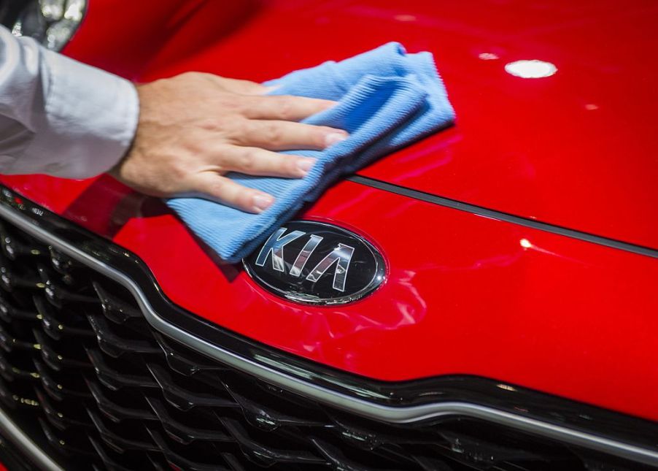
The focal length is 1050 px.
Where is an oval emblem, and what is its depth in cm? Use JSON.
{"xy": [316, 264], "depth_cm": 87.8}
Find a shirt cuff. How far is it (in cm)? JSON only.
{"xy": [81, 121], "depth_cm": 100.5}
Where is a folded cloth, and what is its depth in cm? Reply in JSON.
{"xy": [361, 110], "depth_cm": 93.1}
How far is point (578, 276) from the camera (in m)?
0.825
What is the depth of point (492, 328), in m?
0.813
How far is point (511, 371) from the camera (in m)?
0.802
